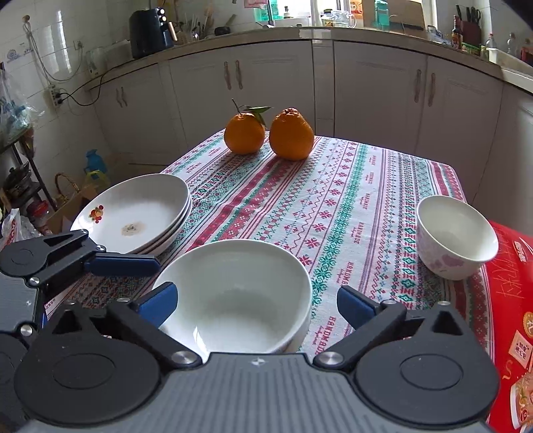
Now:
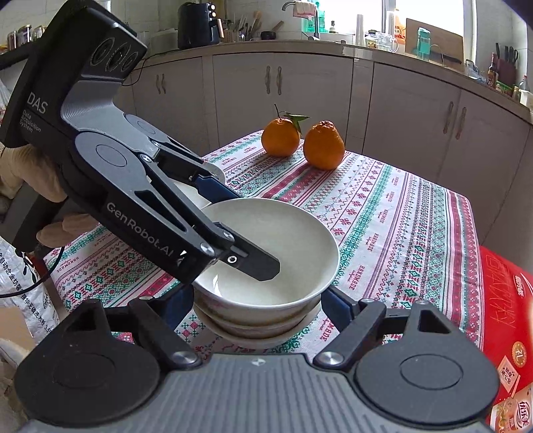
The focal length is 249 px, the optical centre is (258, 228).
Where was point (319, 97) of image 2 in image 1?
[282, 85]
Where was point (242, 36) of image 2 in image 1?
[195, 35]
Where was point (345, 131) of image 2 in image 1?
[313, 114]
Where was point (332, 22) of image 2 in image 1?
[285, 8]
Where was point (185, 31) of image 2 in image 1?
[138, 40]
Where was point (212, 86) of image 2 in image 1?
[171, 91]
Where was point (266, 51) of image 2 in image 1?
[222, 46]
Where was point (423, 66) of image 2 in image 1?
[385, 37]
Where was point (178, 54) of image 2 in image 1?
[134, 64]
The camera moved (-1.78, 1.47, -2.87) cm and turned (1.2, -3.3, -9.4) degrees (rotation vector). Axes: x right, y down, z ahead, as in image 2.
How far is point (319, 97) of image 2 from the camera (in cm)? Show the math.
Same point in image 1: (282, 85)
Lens distortion: too large to triangulate
Depth by eye ≈ 98.0 cm
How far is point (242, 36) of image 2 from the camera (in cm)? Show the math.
Same point in image 1: (195, 35)
Lens distortion: too large to triangulate
Depth by eye ≈ 116.8 cm
